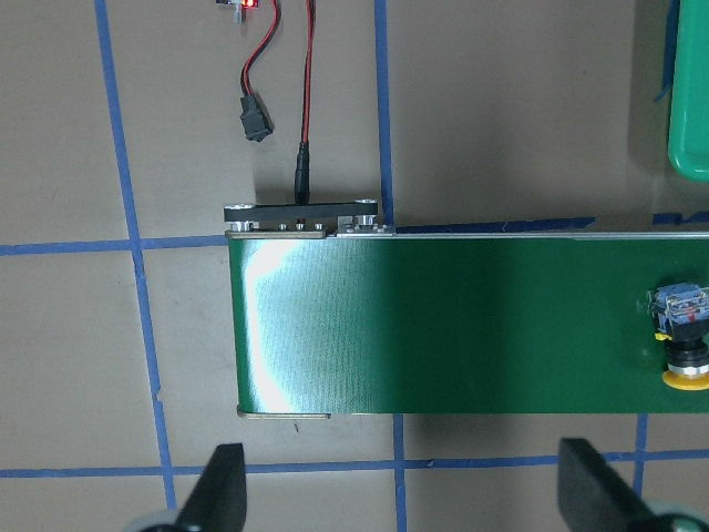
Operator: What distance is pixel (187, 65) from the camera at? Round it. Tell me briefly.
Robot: The scene depth at pixel (187, 65) is 45 centimeters.
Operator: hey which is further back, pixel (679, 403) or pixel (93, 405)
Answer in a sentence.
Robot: When pixel (679, 403) and pixel (93, 405) are compared by camera distance, the farther is pixel (93, 405).
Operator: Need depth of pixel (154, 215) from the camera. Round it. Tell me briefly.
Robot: Looking through the camera, pixel (154, 215) is about 48 centimeters away.
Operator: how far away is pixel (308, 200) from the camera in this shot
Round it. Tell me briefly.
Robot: Along the camera's viewing axis, pixel (308, 200) is 47 centimeters out.
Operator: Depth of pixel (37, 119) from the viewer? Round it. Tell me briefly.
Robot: Looking through the camera, pixel (37, 119) is about 46 centimeters away.
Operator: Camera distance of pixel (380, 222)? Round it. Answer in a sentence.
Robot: As far as I can tell, pixel (380, 222) is 47 centimeters from the camera.
